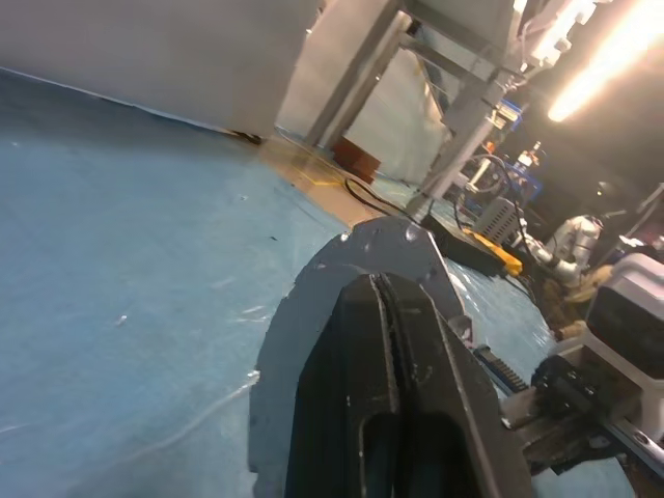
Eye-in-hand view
need distance the lid at (x=399, y=249) to the spot at (x=70, y=250)
I need it in inches.

7.5 inches.

What distance separates the spot at (x=297, y=178) from the spot at (x=150, y=270)? I need it in inches.

17.7 inches.

Along the viewing direction, how far away is the lid at (x=399, y=249)? I need it in inches.

4.7 inches.

For this image, determine the depth of the spot at (x=308, y=387). I need it in inches.

2.8 inches.

What's the camera's distance to the spot at (x=35, y=300)? I need it in inches.

7.1 inches.

Tell me the distance from the viewpoint to the spot at (x=70, y=250). I need it in inches.

8.7 inches.

i need the depth for the spot at (x=31, y=299)
I need it in inches.

7.0 inches.

